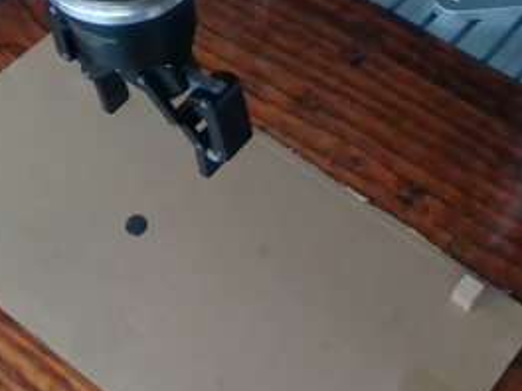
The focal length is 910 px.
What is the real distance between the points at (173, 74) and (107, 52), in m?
0.043
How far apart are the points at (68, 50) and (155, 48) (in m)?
0.121
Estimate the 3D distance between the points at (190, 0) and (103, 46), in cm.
5.7
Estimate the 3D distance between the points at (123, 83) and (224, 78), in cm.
13.8
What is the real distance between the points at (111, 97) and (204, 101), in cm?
13.8
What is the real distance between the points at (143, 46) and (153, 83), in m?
0.048
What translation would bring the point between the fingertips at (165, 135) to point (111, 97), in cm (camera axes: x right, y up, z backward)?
-3.8, 2.7, 0.0
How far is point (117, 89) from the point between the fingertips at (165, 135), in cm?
4.7
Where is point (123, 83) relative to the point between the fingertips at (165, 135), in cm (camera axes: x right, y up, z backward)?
-3.0, 3.7, -0.3
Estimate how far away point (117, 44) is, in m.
0.514
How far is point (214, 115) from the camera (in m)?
0.548
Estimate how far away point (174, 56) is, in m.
0.538
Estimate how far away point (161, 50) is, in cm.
52.7
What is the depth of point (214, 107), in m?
0.544
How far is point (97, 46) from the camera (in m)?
0.520
